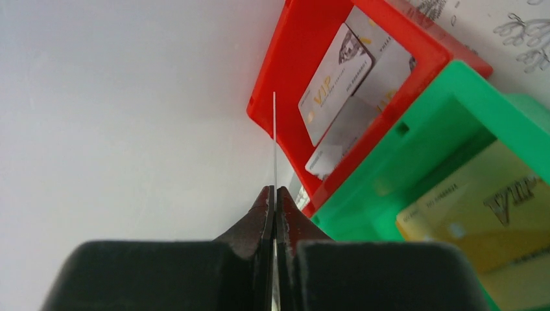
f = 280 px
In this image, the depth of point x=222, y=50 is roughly 22 centimeters.
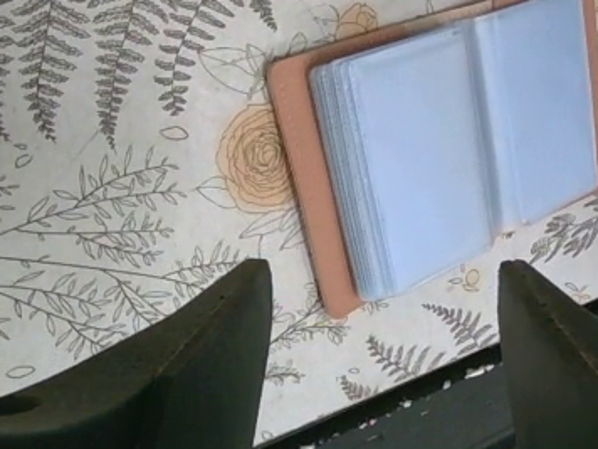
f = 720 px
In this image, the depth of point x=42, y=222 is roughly 24 centimeters.
